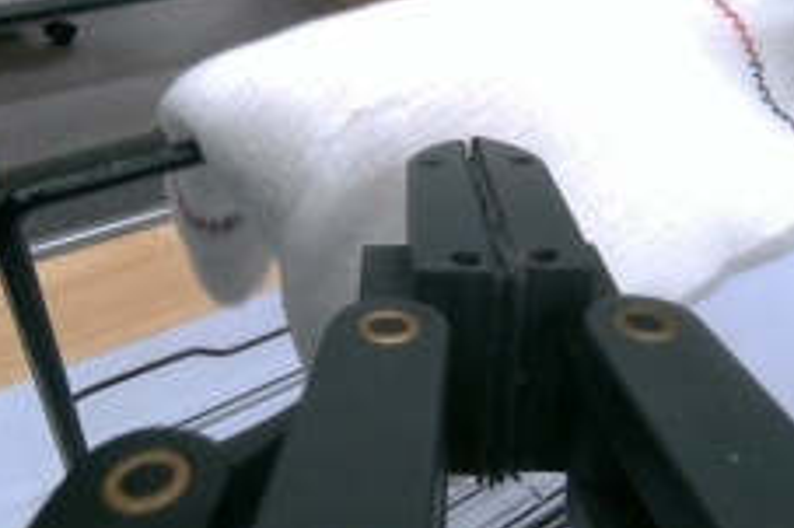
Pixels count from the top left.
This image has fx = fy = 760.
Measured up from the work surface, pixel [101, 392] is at 0.0 cm.
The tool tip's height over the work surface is 25.5 cm.
